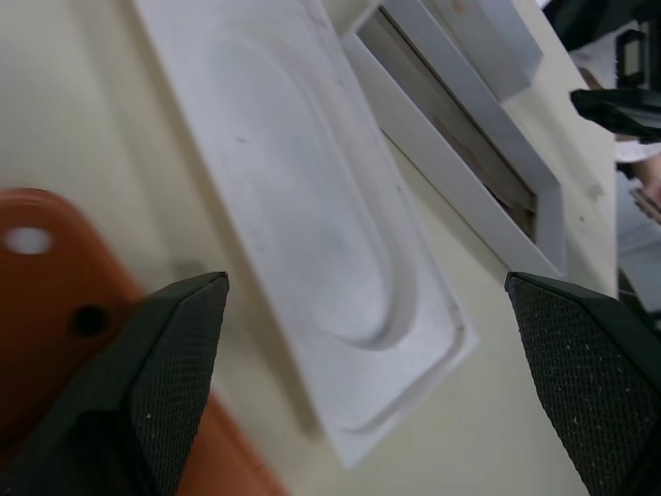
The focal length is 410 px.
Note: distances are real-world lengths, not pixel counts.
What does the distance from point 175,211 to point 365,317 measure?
2.86 inches

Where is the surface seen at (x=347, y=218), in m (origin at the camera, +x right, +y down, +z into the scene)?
(0.007, -0.012, 0.158)

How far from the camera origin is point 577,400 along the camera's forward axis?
0.07 m

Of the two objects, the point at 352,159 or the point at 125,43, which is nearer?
the point at 125,43

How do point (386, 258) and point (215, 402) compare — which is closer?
point (215, 402)

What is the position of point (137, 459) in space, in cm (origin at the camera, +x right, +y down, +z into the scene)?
(-2.8, 3.0, 5.8)

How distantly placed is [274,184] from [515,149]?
21.2 cm

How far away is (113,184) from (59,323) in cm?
4.2

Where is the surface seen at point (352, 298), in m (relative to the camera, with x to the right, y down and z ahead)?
(0.008, 0.017, 0.144)

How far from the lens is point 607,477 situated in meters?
0.06

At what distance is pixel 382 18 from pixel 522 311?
21.2 centimetres

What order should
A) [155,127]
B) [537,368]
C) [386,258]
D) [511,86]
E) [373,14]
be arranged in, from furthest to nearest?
[511,86]
[373,14]
[386,258]
[155,127]
[537,368]

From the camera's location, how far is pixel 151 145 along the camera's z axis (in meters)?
0.12

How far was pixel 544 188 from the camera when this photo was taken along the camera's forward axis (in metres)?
0.30

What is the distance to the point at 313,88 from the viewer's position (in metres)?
0.17

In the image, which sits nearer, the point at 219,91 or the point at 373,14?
the point at 219,91

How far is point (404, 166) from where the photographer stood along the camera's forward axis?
202mm

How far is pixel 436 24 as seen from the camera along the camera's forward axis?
242mm

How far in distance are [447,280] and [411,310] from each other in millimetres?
35

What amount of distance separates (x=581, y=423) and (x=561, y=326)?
1.8 centimetres

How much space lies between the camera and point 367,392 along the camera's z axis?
132 millimetres

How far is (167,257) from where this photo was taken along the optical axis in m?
0.11

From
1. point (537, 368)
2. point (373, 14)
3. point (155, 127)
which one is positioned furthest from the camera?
point (373, 14)
